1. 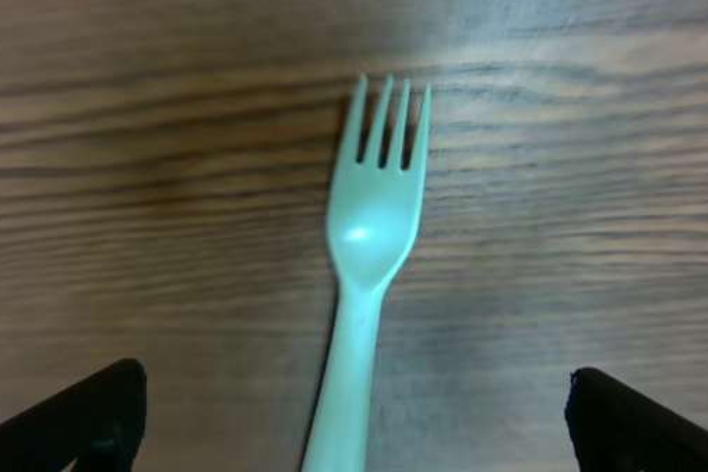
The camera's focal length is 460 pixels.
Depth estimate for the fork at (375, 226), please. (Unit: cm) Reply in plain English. 12.4 cm, roughly.
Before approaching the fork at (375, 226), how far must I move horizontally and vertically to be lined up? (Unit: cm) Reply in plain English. Needs 0.5 cm to the right and 1.6 cm up to point at the fork at (375, 226).
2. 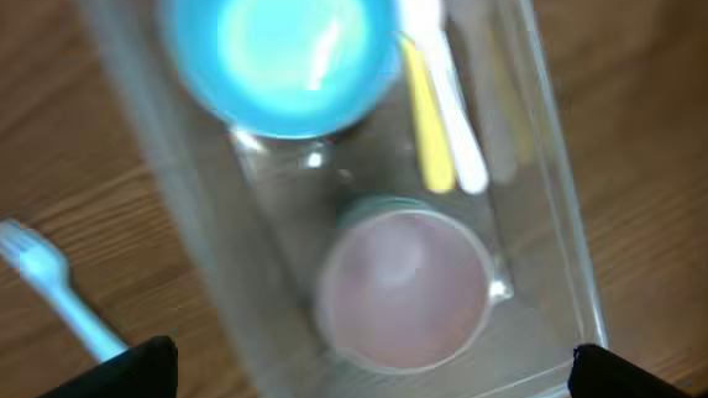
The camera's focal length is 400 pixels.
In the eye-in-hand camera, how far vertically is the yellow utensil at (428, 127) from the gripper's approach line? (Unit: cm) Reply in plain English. Offset is 0.4 cm up.
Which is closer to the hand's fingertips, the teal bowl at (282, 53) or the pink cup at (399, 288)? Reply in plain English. It's the pink cup that's closer.
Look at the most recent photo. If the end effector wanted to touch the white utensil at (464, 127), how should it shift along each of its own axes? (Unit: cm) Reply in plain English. Move the gripper 6.1 cm to the right, 0.4 cm up and 20.6 cm forward.
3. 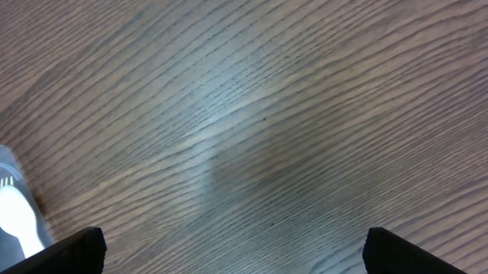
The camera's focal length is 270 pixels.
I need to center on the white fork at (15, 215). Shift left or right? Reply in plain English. Left, I think.
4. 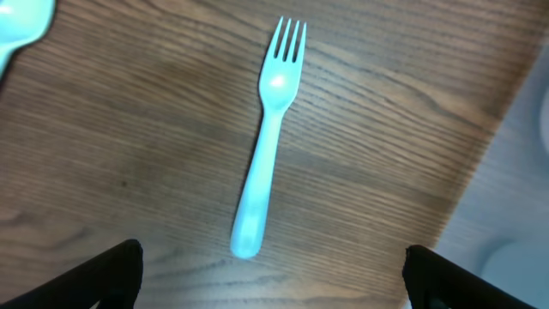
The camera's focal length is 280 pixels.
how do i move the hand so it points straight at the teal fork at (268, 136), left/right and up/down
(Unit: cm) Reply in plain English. That's 0.4 cm to the left and 0.4 cm up.
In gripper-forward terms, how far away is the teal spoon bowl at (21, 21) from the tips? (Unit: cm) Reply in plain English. Roughly 10.2 cm ahead of the tips.
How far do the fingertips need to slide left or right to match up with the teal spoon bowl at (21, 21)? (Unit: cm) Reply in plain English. Looks like 14.3 cm to the left.
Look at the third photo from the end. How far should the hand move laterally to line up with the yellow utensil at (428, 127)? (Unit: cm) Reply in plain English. Something like 3.5 cm to the right.
